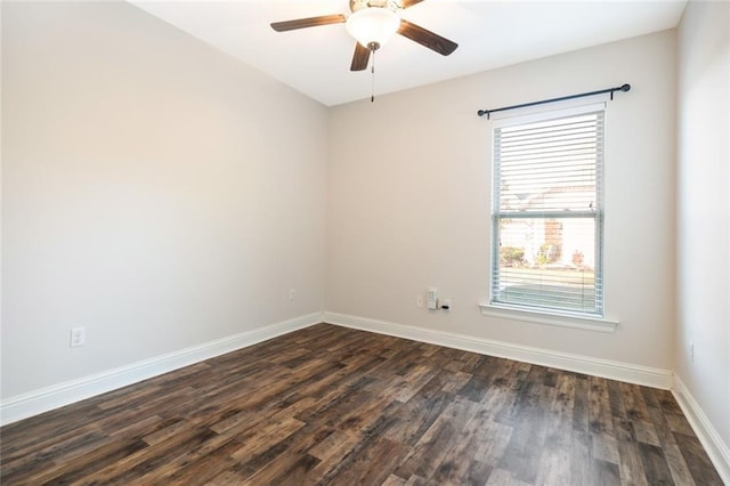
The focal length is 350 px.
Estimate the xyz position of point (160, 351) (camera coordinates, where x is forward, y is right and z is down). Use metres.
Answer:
(2.74, -1.62, 0.86)

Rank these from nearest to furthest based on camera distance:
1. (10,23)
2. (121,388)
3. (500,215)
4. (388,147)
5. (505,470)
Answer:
(505,470)
(10,23)
(121,388)
(500,215)
(388,147)

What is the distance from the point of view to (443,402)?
92.0 inches

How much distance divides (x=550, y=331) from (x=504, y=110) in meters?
2.03

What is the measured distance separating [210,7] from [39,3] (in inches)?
38.1

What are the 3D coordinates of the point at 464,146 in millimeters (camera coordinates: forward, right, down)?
(3410, 983, -949)

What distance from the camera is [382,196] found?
13.0ft

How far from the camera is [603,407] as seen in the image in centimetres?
228

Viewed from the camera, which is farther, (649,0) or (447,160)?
(447,160)

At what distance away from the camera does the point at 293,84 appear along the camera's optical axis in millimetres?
3752

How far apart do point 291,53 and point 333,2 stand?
0.83 metres

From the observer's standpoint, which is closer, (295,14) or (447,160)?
(295,14)

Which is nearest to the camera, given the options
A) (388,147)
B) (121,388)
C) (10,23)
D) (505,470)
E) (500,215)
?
(505,470)

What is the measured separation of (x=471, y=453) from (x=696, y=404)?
145 cm

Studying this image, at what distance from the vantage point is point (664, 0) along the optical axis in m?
2.28

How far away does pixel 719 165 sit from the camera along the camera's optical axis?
1796 millimetres

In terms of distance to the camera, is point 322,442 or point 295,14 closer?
point 322,442

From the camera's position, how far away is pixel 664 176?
259 cm

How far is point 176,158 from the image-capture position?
279 centimetres

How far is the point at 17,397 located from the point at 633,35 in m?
4.84

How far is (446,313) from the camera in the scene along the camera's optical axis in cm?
354

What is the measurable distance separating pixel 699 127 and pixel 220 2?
10.5ft

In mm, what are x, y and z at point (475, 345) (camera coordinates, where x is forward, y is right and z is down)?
(3359, 1068, 990)
